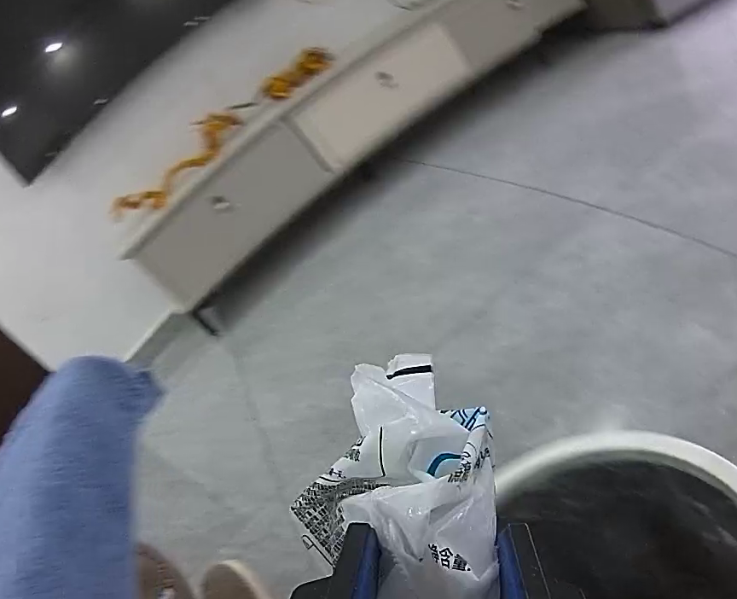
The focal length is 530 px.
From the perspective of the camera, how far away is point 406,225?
4.361 ft

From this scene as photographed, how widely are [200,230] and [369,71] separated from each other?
2.278 ft

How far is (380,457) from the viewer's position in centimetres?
12.1

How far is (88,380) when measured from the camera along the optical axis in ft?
1.355

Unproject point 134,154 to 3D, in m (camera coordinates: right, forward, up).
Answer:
(-0.791, 1.621, 0.515)

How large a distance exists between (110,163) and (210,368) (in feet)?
2.640

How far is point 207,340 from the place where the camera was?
164.0 cm

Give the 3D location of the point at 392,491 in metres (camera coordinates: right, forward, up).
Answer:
(0.005, 0.109, -0.041)

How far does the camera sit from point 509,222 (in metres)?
1.055

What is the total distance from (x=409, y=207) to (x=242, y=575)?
1.031 metres

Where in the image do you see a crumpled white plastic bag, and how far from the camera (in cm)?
(426, 506), 10.4 cm

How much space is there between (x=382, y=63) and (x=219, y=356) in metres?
1.004

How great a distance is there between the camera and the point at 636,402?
0.577 meters

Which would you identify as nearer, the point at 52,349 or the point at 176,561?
the point at 176,561

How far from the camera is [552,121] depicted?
1322 mm

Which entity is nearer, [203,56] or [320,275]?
[320,275]

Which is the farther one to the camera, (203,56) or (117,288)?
(117,288)

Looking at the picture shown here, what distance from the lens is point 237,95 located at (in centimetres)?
167.1
